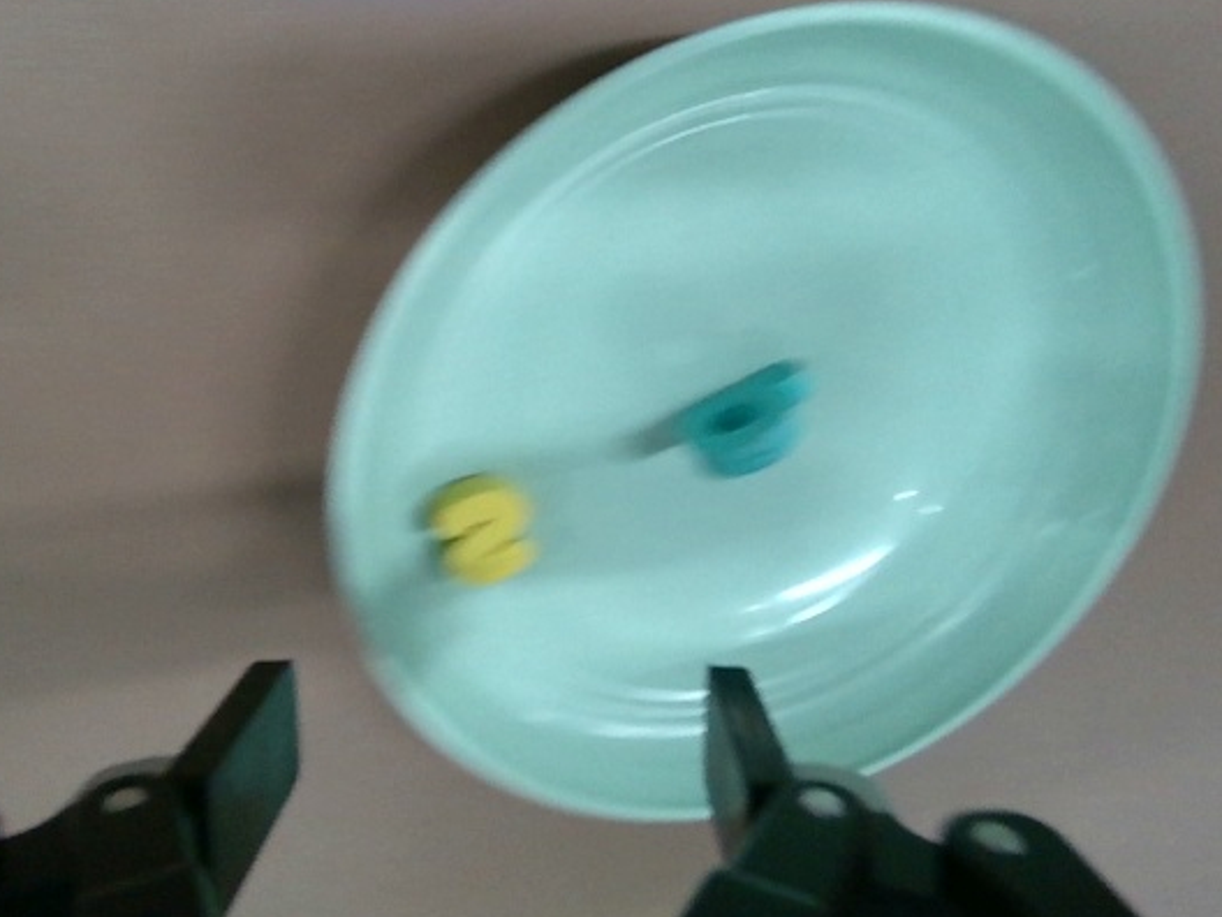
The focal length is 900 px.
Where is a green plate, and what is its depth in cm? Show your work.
Pixel: (892, 197)
Endpoints: (333, 521), (1198, 291)
Size in the image = √((1198 - 333)² + (521 - 291)²) = 895 px
Actual size ≈ 19.9 cm
Distance from the camera = focal length · actual size / size in the image = 900 · 19.9 / 895 = 20.0 cm
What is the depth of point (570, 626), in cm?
22.5
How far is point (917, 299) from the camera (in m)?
0.211
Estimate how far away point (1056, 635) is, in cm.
23.7
